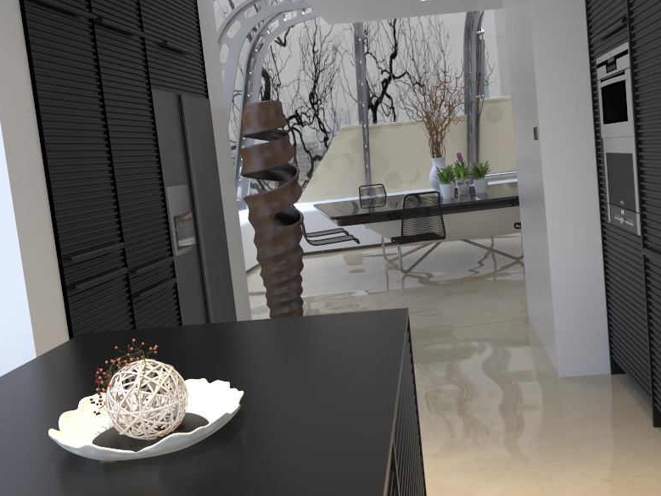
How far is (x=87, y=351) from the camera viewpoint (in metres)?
2.06

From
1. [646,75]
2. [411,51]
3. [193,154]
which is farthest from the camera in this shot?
[411,51]

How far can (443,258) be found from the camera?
29.4ft

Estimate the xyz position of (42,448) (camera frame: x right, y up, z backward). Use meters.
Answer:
(-0.51, -0.35, -1.32)

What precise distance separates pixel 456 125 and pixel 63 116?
27.1 feet

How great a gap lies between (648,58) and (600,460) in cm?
159

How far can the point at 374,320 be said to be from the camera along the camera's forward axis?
2063mm

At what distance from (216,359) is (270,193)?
4.24 metres

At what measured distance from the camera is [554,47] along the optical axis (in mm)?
3880

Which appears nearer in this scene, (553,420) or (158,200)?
(553,420)

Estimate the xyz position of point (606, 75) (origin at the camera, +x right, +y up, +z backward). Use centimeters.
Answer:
(129, 81, -352)

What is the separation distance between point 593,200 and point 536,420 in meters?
1.22

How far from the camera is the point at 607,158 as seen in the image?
146 inches

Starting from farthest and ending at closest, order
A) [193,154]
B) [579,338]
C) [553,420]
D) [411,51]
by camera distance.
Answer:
[411,51]
[193,154]
[579,338]
[553,420]

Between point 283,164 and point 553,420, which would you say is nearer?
point 553,420

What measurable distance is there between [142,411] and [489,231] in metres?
6.96

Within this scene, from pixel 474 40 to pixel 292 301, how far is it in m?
5.55

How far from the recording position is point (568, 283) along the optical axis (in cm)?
403

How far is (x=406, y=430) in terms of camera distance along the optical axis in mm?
1725

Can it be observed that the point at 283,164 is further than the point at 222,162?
Yes

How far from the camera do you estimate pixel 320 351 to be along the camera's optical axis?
1788 millimetres

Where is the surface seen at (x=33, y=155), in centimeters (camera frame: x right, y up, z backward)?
(-117, 36, -295)

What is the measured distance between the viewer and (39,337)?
288 centimetres
